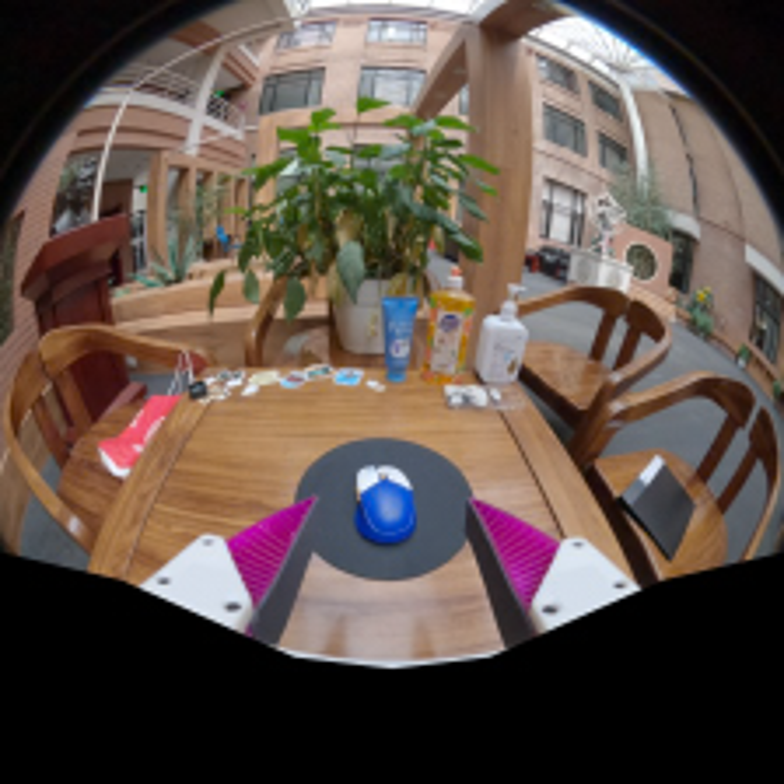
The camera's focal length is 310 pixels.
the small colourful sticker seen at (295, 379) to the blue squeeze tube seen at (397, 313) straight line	23.0 centimetres
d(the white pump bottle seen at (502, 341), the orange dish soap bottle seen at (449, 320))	11.3 centimetres
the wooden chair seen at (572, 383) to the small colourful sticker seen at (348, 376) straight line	82.5 centimetres
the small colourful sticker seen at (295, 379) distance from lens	56.9 centimetres
